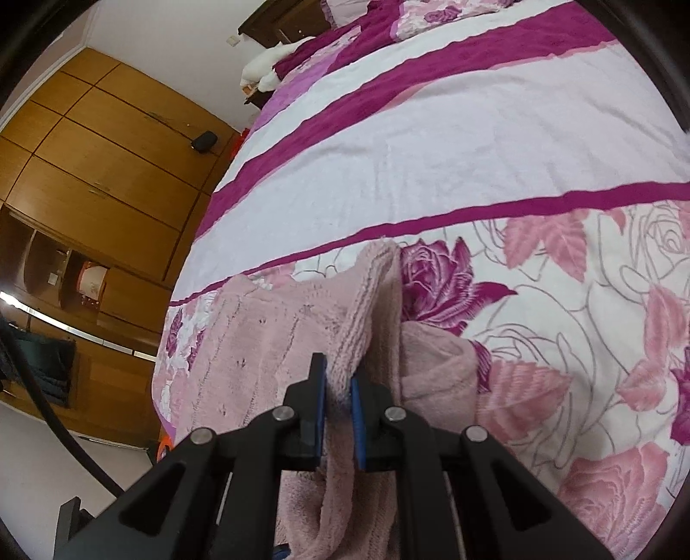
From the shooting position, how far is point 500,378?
0.382ft

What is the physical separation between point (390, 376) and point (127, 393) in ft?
7.82

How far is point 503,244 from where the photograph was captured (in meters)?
0.15

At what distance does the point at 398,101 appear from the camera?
276 millimetres

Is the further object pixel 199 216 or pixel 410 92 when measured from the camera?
pixel 199 216

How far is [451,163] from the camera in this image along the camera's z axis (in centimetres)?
19.5

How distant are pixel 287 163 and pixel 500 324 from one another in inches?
16.67

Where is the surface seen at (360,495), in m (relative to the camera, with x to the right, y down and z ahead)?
(0.014, 0.103, 0.108)

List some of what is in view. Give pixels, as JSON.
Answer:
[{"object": "brown wooden wardrobe", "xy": [107, 172]}]

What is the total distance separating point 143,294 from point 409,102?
206.9 centimetres

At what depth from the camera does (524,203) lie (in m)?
0.14

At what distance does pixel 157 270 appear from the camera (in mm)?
1660

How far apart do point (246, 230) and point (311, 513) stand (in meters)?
0.41

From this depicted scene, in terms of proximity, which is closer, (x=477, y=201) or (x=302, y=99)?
(x=477, y=201)

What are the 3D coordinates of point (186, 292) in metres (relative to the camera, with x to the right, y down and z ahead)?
(-0.351, -0.005, 0.562)

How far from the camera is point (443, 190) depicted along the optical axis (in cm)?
19.4

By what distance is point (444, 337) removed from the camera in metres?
0.14

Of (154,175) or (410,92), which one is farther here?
(154,175)
